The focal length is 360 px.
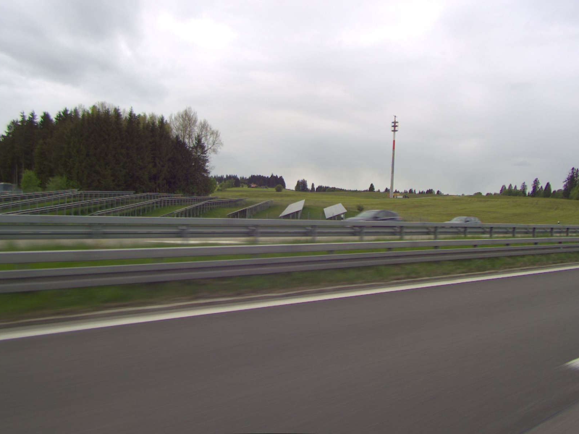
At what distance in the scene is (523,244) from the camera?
12773mm

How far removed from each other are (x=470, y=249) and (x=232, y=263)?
7.84 m

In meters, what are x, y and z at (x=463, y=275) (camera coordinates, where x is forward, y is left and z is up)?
(9.94, -4.76, -1.55)

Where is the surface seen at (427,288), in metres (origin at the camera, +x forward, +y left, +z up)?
(8.05, -3.06, -1.52)

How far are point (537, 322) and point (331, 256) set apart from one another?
150 inches

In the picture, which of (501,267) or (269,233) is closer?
(269,233)

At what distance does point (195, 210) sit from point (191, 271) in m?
52.5

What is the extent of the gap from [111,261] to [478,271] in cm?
972

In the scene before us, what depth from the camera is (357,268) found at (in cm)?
859

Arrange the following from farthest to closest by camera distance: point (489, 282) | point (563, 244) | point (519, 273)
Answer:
1. point (563, 244)
2. point (519, 273)
3. point (489, 282)

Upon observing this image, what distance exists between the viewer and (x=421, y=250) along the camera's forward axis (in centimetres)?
975

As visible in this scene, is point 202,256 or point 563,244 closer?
point 202,256

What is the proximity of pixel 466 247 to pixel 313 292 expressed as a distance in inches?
238

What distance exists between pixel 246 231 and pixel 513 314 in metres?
6.49

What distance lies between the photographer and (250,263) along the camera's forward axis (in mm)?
6920

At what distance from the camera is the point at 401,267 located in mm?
9205

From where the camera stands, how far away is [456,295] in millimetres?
7262

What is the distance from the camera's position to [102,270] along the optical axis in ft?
18.2

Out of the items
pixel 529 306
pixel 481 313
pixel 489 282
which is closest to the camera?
pixel 481 313

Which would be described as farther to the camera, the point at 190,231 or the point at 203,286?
the point at 190,231

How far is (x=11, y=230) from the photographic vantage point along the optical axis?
7170 millimetres

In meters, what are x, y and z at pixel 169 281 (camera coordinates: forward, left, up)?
(6.30, 2.15, -1.11)

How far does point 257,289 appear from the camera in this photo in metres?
6.81
